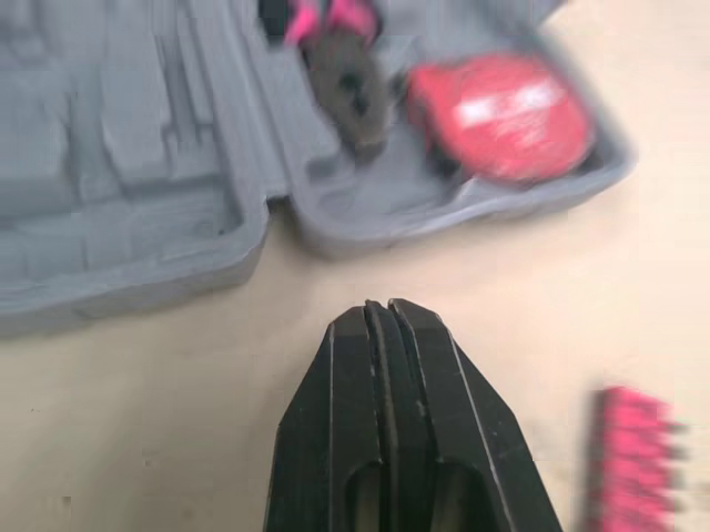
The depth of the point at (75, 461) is 105 mm.
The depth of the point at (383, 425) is 61 mm.
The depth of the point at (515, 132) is 146 mm.
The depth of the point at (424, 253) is 143 mm.
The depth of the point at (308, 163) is 137 mm.
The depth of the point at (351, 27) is 166 mm.
